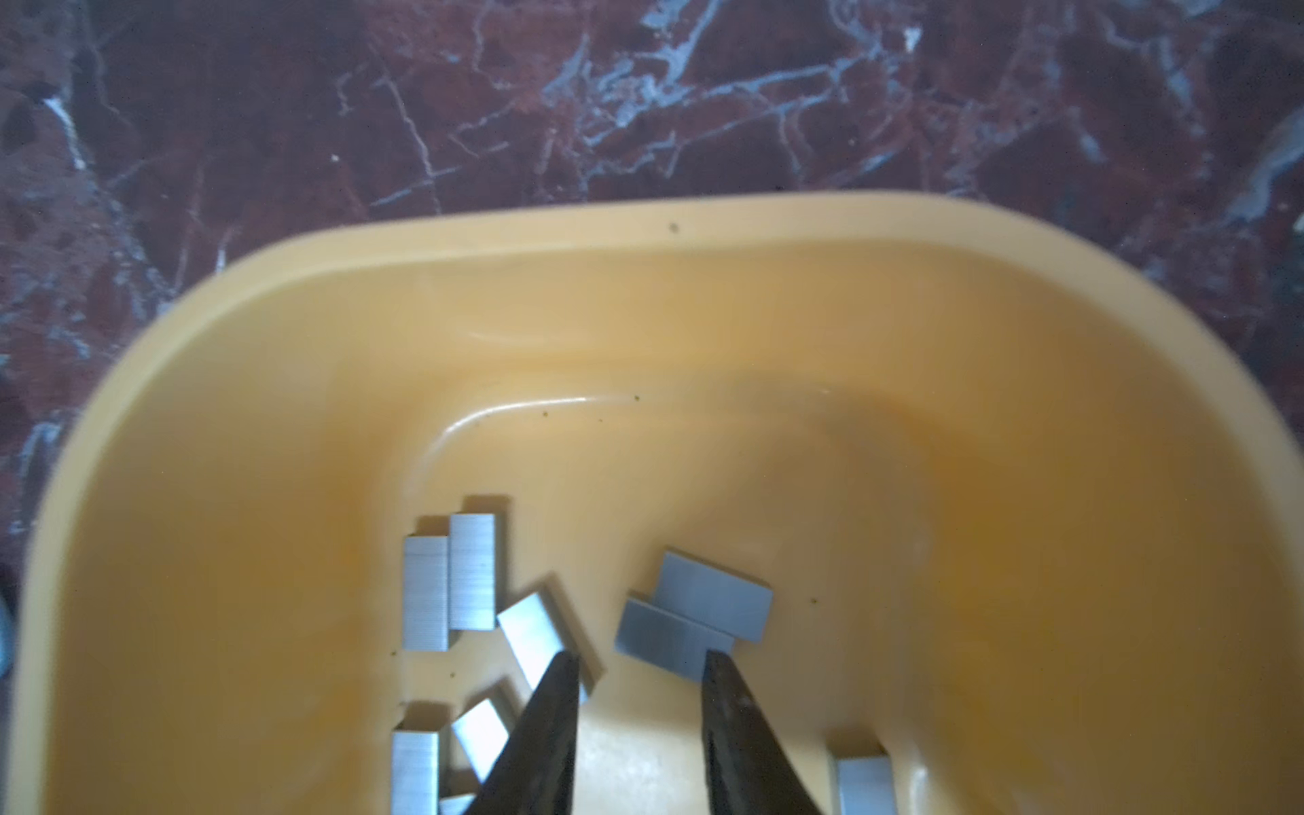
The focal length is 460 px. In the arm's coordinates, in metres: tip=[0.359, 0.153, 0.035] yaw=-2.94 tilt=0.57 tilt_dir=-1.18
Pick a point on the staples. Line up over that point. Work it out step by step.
Staples: pixel (708, 600)
Where the gripper would land: (638, 639)
Gap right in the image ≈ 0.017 m
Gap up in the image ≈ 0.010 m
Image right, in the arm's axes = (cos(yaw), sin(yaw)) = (cos(-2.94), sin(-2.94)) = (-0.980, -0.200)
Image up, in the arm's axes = (-sin(yaw), cos(yaw)) = (0.200, -0.980)
Move = gap right × image right + gap up × image up = 0.017 × (-0.980, -0.200) + 0.010 × (0.200, -0.980) = (-0.015, -0.013) m
Target = tip + move = (0.359, 0.153) + (-0.015, -0.013) = (0.344, 0.140) m
Length of the move = √((-0.015)² + (-0.013)²) = 0.01985 m
Lined up to begin with (within 0.02 m)? 0.01985 < 0.02, so yes
